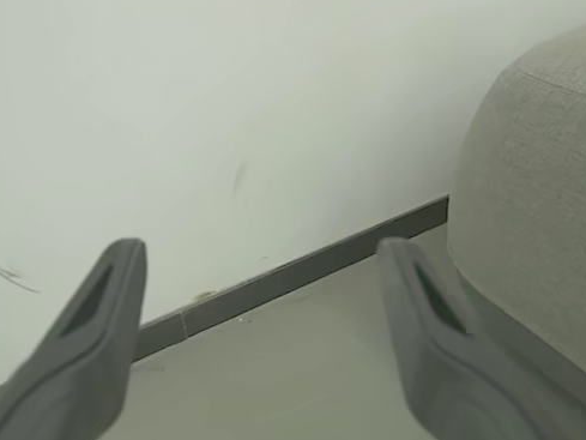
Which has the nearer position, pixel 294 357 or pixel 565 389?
pixel 565 389

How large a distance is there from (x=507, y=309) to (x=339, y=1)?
0.36m

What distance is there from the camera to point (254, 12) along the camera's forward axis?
587 mm

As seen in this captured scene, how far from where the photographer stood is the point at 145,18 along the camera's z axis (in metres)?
0.54

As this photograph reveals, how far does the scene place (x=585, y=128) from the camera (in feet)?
1.47

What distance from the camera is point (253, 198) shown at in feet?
2.31

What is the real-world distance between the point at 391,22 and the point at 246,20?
189 millimetres

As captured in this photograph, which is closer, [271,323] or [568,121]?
[568,121]

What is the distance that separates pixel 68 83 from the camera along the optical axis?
0.53 metres

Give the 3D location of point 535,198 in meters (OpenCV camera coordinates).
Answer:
(0.202, -0.018, 0.496)

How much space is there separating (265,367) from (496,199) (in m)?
0.33

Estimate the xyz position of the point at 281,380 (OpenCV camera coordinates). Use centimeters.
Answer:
(-1.4, 18.1, 67.8)

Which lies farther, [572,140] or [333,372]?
[333,372]

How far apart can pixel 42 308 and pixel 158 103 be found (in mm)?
255

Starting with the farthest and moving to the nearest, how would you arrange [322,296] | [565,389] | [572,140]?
[322,296], [565,389], [572,140]

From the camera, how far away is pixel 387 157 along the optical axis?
78.1cm

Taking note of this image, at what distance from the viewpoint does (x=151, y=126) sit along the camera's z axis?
0.59 m

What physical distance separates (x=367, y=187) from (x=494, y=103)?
0.923 feet

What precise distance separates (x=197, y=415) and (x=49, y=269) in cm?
22.3

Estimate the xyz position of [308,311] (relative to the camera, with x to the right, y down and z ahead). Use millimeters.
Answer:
(19, 116, 760)

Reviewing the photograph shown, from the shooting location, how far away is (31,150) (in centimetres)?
54.4

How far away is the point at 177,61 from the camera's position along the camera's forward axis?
574 mm

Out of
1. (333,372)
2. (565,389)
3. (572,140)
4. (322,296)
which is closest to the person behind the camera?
(572,140)
